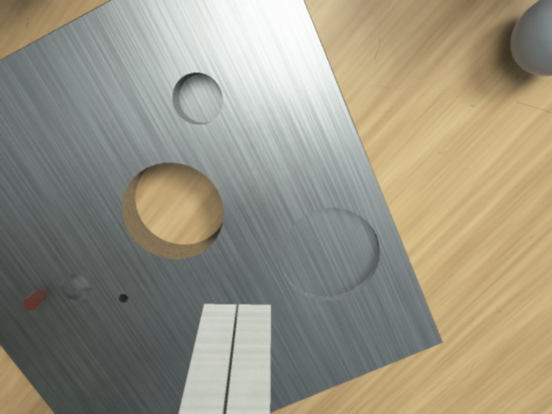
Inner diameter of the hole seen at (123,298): 0.005 metres
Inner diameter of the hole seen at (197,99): 0.022 metres
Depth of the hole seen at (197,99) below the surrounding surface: 0.014 metres
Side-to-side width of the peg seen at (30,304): 0.007 metres
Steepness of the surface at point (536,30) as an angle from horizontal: 62°
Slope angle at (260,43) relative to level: 0°
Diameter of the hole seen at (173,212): 0.047 metres
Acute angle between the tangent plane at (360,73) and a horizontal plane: 0°
